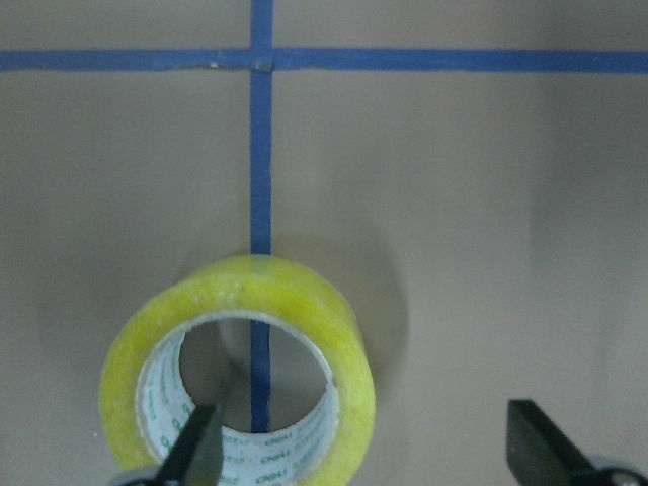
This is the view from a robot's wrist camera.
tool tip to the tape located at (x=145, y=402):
9.2 centimetres
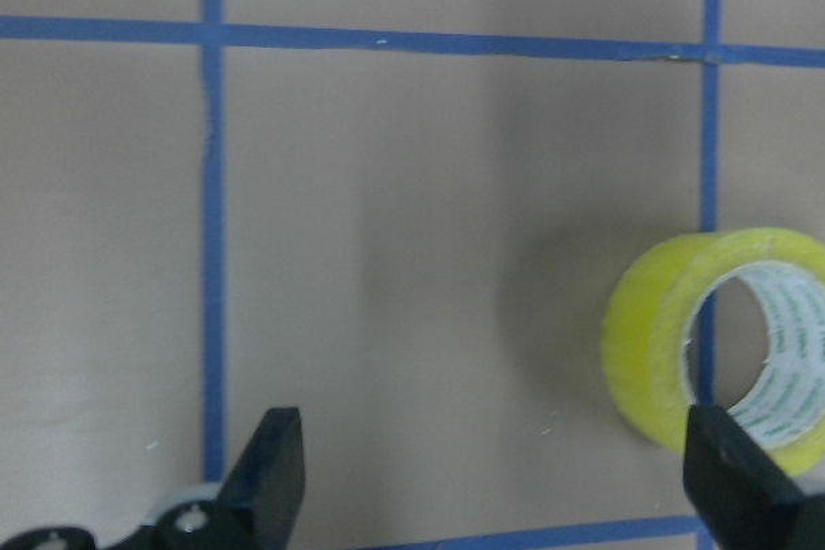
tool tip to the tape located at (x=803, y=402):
20.2 centimetres
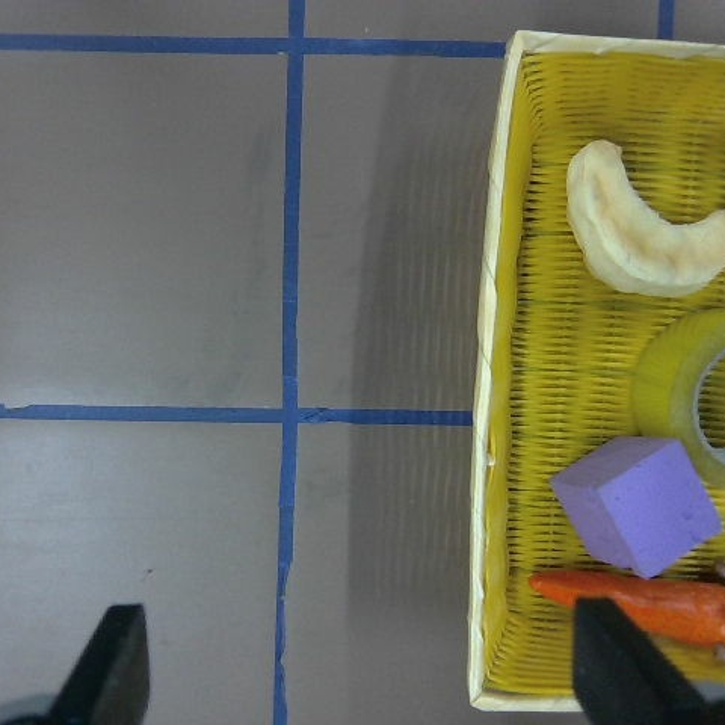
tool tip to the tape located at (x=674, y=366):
33.1 centimetres
